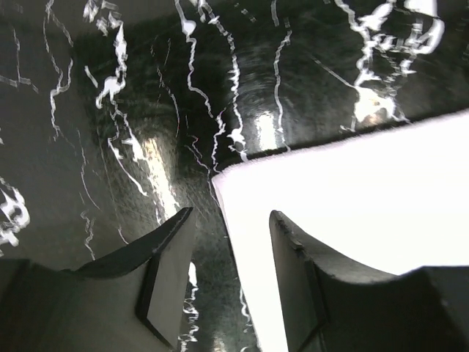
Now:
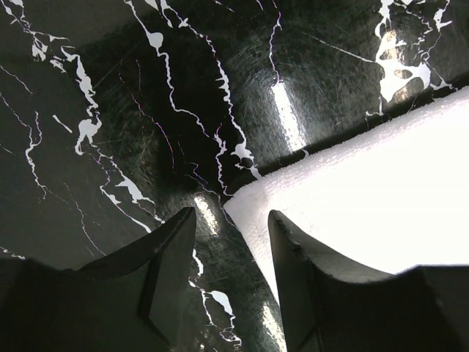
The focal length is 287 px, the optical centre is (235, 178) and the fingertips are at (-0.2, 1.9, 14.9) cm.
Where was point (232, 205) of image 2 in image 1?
[219, 181]
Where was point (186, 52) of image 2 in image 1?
[210, 43]
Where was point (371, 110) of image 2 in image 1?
[345, 125]
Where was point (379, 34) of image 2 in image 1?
[361, 67]
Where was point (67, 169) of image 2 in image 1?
[83, 118]
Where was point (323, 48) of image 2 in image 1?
[317, 67]
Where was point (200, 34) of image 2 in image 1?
[225, 32]
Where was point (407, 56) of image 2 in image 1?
[379, 89]
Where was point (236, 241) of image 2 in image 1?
[214, 215]
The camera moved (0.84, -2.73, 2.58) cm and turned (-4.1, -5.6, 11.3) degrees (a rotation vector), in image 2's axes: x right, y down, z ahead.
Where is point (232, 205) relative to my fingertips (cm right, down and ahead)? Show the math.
In image 1: (219, 181)
Lens distortion: small
With the camera's turn undone = (219, 181) rotated by (4.1, 5.6, -11.3) degrees = (246, 161)
Parallax in y = 161 - 205 = -44 px
Pixels from centre = 161 - 178 = -17 px
Depth = (focal length * move down - pixels from centre * move ahead) / parallax = (287 * (-2.73) - (-17) * 2.58) / (-44) = (-783.51 - (-43.86)) / (-44) = -739.65 / (-44) = 16.8 cm
Right of the camera = (x - centre x) * depth / focal length = (232 - 235) * 16.8 / 287 = -0.2 cm
Down from the camera = (y - centre y) * depth / focal length = (205 - 178) * 16.8 / 287 = 1.6 cm
Offset = (right, down, depth) - fingertips = (-0.2, 1.6, 16.8) - (-0.2, 1.9, 14.9) = (0.0, -0.3, 1.9) cm
Between the fingers? maybe
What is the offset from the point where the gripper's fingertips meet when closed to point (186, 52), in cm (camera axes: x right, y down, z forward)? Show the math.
In image 1: (210, 43)
Lens distortion: small
With the camera's turn undone = (210, 43) rotated by (4.1, 5.6, -11.3) degrees = (209, 23)
Parallax in y = 23 - 52 = -29 px
Pixels from centre = 23 - 178 = -155 px
Depth = (focal length * move down - pixels from centre * move ahead) / parallax = (287 * (-2.73) - (-155) * 2.58) / (-29) = (-783.51 - (-399.9)) / (-29) = -383.61 / (-29) = 13.2 cm
Right of the camera = (x - centre x) * depth / focal length = (186 - 235) * 13.2 / 287 = -2.3 cm
Down from the camera = (y - centre y) * depth / focal length = (52 - 178) * 13.2 / 287 = -5.8 cm
Offset = (right, down, depth) - fingertips = (-2.3, -5.8, 13.2) - (-0.2, 1.9, 14.9) = (-2.1, -7.7, -1.7) cm
Between the fingers? no
